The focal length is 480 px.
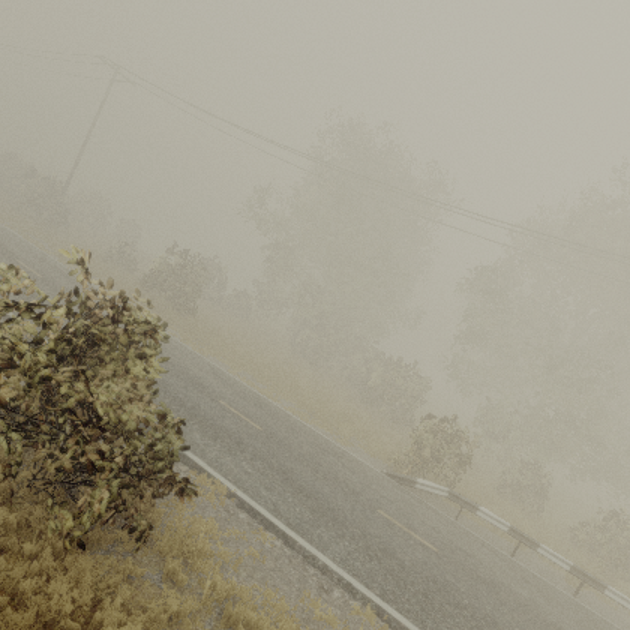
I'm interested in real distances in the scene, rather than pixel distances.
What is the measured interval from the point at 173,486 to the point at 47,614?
96.1 inches

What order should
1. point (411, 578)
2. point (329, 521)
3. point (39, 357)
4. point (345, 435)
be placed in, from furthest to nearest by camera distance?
point (345, 435) > point (329, 521) > point (411, 578) > point (39, 357)

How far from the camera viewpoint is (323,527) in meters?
9.86

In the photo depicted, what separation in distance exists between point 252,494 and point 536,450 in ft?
59.2

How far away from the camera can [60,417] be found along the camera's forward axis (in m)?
6.55

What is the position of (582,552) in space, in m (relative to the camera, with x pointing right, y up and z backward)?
(10.52, -9.36, -17.73)

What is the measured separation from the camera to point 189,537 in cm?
718

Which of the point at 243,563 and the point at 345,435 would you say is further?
the point at 345,435

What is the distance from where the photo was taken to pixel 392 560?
9772mm

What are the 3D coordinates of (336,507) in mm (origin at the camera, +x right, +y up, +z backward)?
(528, -4644, -11037)

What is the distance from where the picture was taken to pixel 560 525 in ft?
65.3

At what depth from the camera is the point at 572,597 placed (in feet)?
41.9

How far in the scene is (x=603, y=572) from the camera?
16076mm

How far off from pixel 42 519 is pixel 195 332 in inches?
674

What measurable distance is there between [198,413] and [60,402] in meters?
6.78

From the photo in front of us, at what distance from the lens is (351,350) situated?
111 feet

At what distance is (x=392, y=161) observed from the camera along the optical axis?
32640mm

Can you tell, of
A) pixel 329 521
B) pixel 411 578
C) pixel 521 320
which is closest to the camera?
pixel 411 578

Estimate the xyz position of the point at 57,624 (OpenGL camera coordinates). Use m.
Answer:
(-2.99, -3.61, -5.26)

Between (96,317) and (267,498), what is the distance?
5566 millimetres

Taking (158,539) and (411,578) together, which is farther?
(411,578)

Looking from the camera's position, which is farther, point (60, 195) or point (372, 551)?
point (60, 195)
